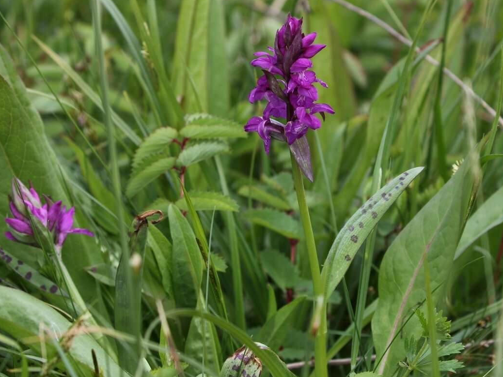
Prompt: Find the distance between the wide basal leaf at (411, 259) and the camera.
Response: It's about 34 centimeters away.

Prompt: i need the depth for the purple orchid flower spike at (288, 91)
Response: Estimated at 30 centimeters.

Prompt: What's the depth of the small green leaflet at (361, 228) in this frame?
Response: About 31 centimeters.

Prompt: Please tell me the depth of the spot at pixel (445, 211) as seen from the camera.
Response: Approximately 33 centimeters.

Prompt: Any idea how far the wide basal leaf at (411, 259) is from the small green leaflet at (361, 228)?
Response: approx 4 centimeters

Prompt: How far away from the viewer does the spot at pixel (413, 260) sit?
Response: The spot at pixel (413, 260) sits about 34 centimeters away.

